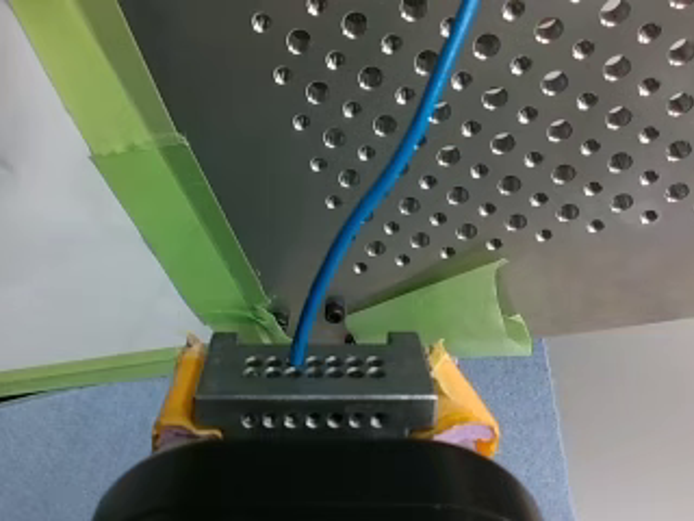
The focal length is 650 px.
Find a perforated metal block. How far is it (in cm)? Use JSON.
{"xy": [361, 394], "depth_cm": 10.7}
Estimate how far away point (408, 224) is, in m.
0.283
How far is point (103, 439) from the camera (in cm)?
43.7
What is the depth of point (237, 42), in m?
0.231
